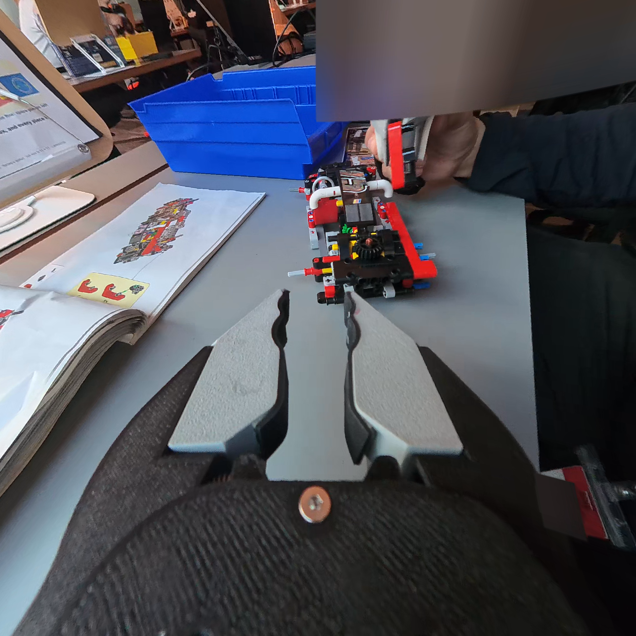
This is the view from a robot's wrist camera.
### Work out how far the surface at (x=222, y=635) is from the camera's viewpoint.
It's about 3.7 centimetres away.

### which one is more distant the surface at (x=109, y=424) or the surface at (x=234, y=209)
The farther one is the surface at (x=234, y=209).

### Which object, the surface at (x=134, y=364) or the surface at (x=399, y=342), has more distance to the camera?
The surface at (x=134, y=364).

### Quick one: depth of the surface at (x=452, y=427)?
The depth is 6.8 centimetres.

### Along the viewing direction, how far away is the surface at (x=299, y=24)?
257.3 centimetres or so.

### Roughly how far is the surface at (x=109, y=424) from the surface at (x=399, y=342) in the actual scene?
The distance is about 20.9 centimetres.

